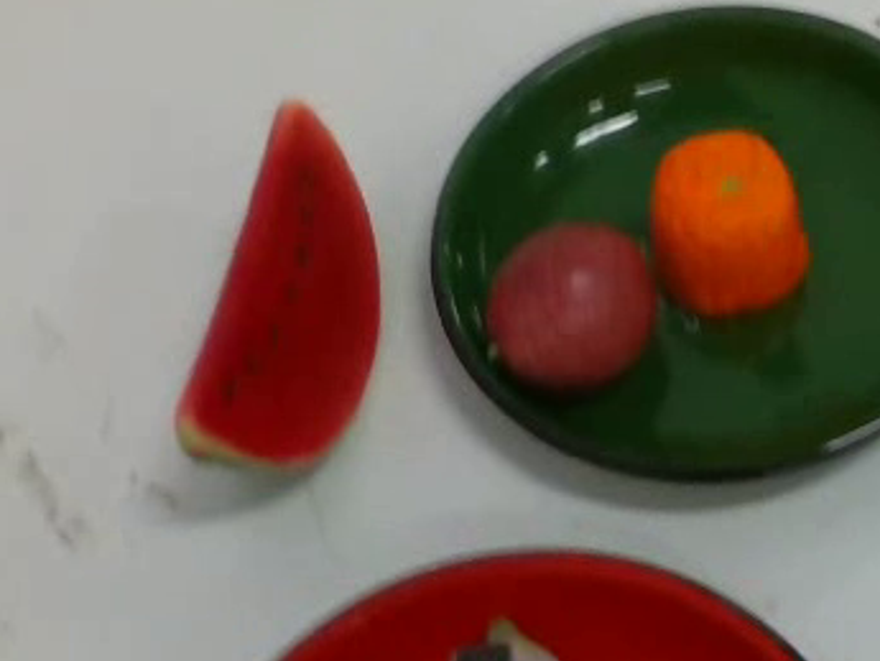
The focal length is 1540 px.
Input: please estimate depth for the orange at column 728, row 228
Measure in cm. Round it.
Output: 58 cm
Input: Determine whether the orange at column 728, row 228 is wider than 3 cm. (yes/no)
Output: yes
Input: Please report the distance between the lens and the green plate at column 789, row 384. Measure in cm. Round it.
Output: 60 cm
